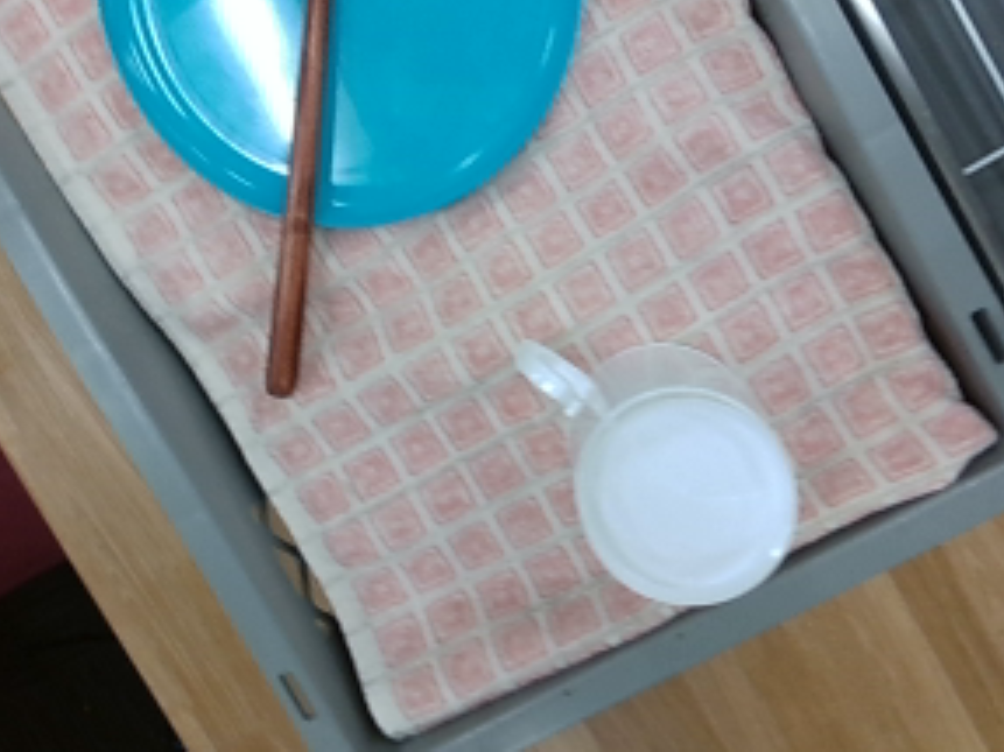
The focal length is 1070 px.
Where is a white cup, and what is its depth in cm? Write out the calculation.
Position in the image: (680, 484)
Endpoints: (576, 492), (760, 417)
Apparent span = √((760 − 576)² + (492 − 417)²) = 199 px
Actual span ≈ 6.1 cm
Depth = focal length × actual span / apparent span = 1070 × 6.1 / 199 = 32.8 cm
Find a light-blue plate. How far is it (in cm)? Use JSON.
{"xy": [435, 36], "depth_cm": 38.7}
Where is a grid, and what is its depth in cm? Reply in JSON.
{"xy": [960, 19], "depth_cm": 43.2}
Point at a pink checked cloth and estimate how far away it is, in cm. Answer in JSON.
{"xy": [662, 229], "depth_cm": 39.2}
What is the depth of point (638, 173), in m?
0.396
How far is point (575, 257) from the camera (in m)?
0.396
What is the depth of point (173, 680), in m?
0.539
